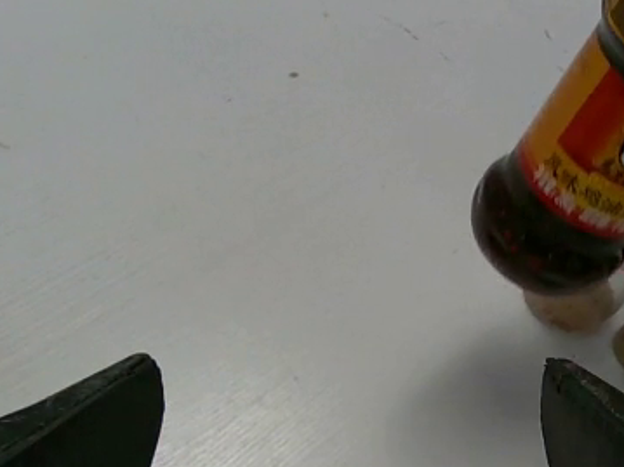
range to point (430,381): 16 inches
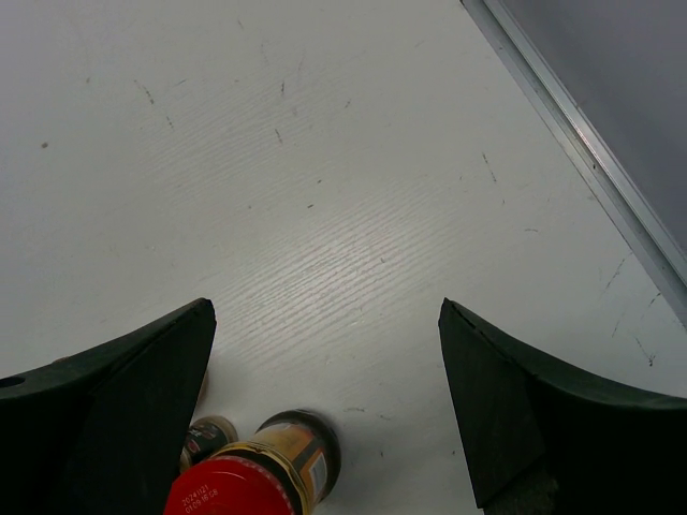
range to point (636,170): 13 inches
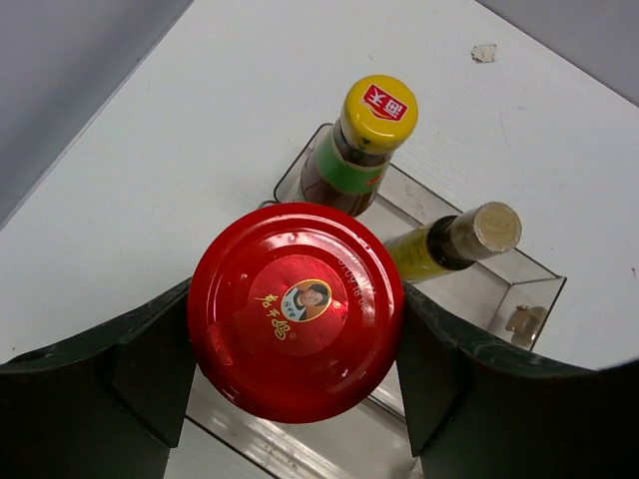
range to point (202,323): 4 inches
